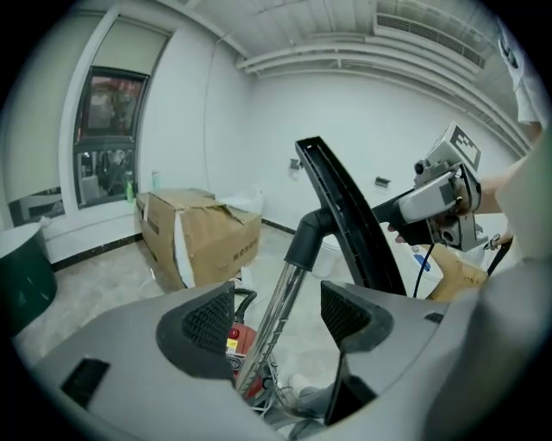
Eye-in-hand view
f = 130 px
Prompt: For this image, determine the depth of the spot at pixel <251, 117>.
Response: 5.9 ft

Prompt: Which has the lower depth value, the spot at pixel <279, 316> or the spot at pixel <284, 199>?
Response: The spot at pixel <279, 316>

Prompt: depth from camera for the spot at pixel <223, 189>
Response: 6.4 ft

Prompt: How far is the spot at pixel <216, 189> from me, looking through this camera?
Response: 6.0 ft

